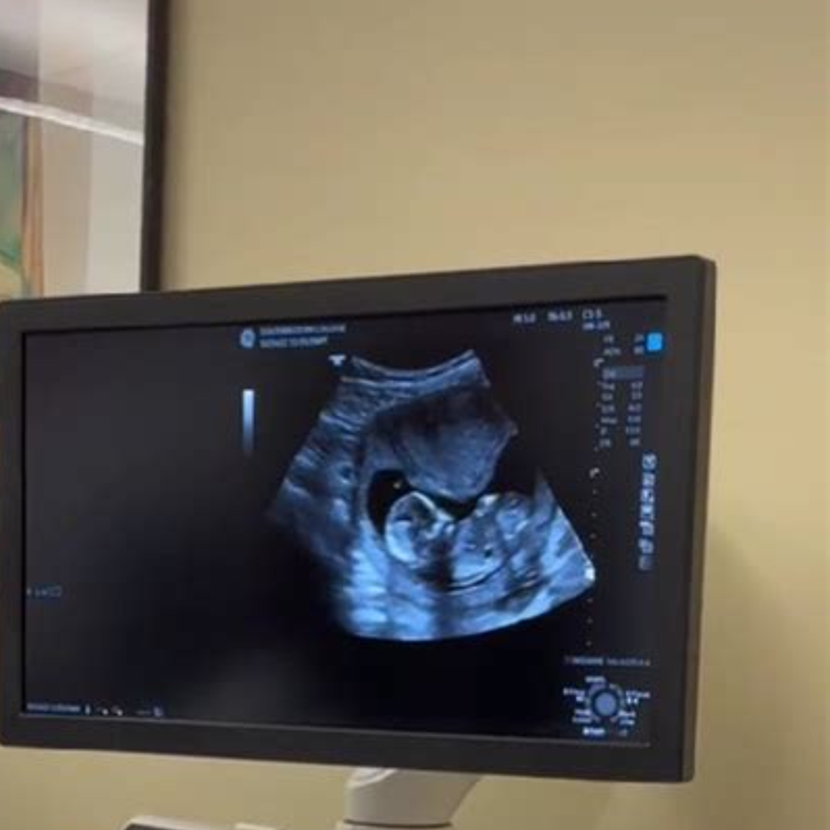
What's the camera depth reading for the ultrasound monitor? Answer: 1.77 meters.
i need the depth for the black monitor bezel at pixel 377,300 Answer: 1.74 meters.
